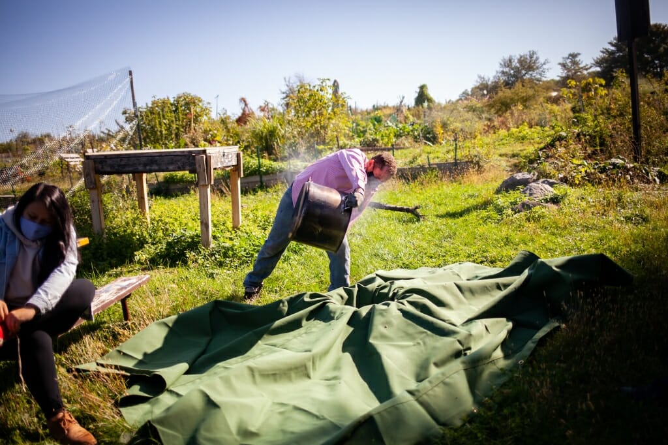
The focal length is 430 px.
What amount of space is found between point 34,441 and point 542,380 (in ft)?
9.89

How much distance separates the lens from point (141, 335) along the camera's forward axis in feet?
10.7

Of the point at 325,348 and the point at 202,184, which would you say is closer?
the point at 325,348

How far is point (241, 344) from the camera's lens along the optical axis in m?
3.16

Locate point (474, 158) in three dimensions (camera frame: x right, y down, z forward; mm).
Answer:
(3583, -1638, 10969)

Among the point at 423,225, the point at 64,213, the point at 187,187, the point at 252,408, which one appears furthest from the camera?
the point at 187,187

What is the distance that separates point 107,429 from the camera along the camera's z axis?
2.48 meters

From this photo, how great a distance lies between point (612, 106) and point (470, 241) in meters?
6.59

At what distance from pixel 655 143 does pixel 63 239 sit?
10223 millimetres

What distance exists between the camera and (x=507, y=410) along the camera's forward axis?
2332mm

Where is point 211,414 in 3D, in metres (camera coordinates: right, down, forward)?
(-0.66, 1.03, 2.32)

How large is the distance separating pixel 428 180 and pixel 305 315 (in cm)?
712

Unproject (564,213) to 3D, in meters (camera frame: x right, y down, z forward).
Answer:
(3.39, -0.13, 6.32)

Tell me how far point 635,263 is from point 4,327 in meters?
5.29

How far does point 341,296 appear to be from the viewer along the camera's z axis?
3809mm

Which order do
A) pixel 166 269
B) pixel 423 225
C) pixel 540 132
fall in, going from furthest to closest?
1. pixel 540 132
2. pixel 423 225
3. pixel 166 269

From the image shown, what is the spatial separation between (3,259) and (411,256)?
4.17 metres

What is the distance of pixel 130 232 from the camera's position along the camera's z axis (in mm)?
5934

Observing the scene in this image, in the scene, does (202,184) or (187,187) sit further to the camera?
(187,187)

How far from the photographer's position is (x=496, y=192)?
8.40 meters

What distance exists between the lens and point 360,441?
2.09 meters

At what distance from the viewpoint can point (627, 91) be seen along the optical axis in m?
10.7

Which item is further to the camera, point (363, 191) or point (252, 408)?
point (363, 191)
